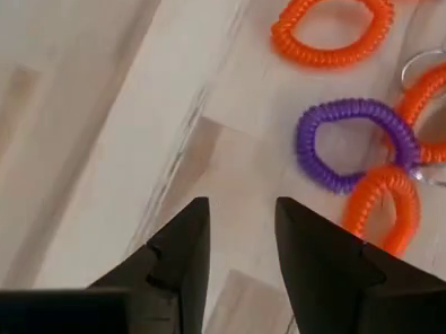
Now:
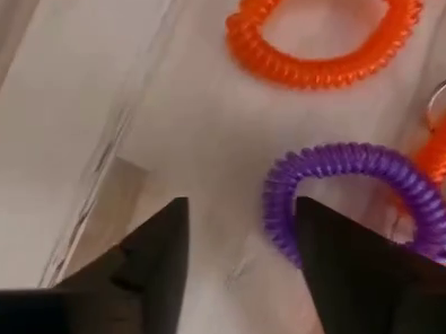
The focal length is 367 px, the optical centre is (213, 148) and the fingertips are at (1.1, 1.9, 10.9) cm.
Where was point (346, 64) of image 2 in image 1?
[348, 51]
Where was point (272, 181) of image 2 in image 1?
[301, 125]
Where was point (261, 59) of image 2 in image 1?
[293, 50]
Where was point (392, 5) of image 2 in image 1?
[375, 13]
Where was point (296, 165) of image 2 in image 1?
[316, 113]
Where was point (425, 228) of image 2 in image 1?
[402, 153]
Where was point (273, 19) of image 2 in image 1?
[300, 25]
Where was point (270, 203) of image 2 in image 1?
[299, 141]
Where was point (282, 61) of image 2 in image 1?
[307, 51]
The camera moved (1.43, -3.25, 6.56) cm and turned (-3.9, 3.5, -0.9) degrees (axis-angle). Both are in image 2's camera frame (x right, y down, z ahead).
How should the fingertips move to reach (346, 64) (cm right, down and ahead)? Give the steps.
Same point in image 1: (348, 51)
Lens distortion: small
With the camera's turn undone = (348, 51) rotated by (3.9, -3.5, 0.9) degrees = (327, 28)
Parallax in y = 28 − 64 = -36 px
Pixels from centre = 28 − 148 = -120 px
Depth = (focal length × move down − pixels from centre × move ahead) ÷ parallax = (367 × (-3.25) − (-120) × 6.56) ÷ (-36) = (-1192.75 − (-787.2)) ÷ (-36) = -405.55 ÷ (-36) = 11.3 cm
Right of the camera = (x − centre x) × depth ÷ focal length = (346 − 213) × 11.3 ÷ 367 = 4.1 cm
Down from the camera = (y − centre y) × depth ÷ focal length = (64 − 148) × 11.3 ÷ 367 = -2.6 cm
From the fingertips = (right, down, depth) − fingertips = (4.1, -2.6, 11.3) − (1.1, 1.9, 10.9) = (3.0, -4.5, 0.4) cm
Would closing now pinch that exact spot? no
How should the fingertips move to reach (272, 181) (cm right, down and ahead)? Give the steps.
Same point in image 1: (301, 125)
Lens distortion: small
With the camera's turn undone = (301, 125) rotated by (3.9, -3.5, 0.9) degrees = (279, 101)
Parallax in y = 101 − 181 = -80 px
Pixels from centre = 101 − 148 = -47 px
Depth = (focal length × move down − pixels from centre × move ahead) ÷ parallax = (367 × (-3.25) − (-47) × 6.56) ÷ (-80) = (-1192.75 − (-308.32)) ÷ (-80) = -884.43 ÷ (-80) = 11.1 cm
Right of the camera = (x − centre x) × depth ÷ focal length = (272 − 213) × 11.1 ÷ 367 = 1.8 cm
Down from the camera = (y − centre y) × depth ÷ focal length = (181 − 148) × 11.1 ÷ 367 = 1.0 cm
From the fingertips = (right, down, depth) − fingertips = (1.8, 1.0, 11.1) − (1.1, 1.9, 10.9) = (0.7, -0.9, 0.2) cm
Would closing now pinch that exact spot? yes
